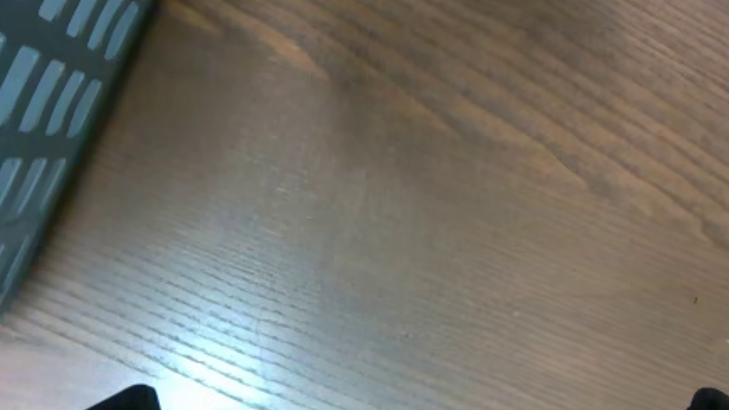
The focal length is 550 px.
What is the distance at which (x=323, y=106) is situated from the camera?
0.295 meters

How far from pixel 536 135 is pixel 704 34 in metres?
0.124

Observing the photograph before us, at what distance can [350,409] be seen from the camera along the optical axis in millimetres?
301

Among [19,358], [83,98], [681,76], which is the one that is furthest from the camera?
[681,76]

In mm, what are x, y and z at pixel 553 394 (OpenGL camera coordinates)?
(113, -113, -311)

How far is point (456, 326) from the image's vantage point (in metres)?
0.305

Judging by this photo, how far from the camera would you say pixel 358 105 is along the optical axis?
29.6cm

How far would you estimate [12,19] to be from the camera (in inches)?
7.10

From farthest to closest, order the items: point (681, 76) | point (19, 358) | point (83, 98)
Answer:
1. point (681, 76)
2. point (19, 358)
3. point (83, 98)

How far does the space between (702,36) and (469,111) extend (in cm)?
15.4

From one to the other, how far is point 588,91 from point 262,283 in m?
0.213

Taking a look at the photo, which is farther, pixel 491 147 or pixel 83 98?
pixel 491 147

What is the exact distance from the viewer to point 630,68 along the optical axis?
308 mm

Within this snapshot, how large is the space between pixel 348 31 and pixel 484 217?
0.125 metres

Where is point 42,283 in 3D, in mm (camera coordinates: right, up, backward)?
(-160, -40, -287)

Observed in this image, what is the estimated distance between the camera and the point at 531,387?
31.0cm

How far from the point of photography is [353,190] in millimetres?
298

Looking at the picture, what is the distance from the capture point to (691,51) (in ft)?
1.022

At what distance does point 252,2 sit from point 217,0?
0.057 feet

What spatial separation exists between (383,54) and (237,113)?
0.083m

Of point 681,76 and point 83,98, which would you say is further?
point 681,76

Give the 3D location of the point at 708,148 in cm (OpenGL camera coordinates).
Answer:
(21.0, 3.5, -31.4)

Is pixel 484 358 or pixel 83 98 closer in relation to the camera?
pixel 83 98
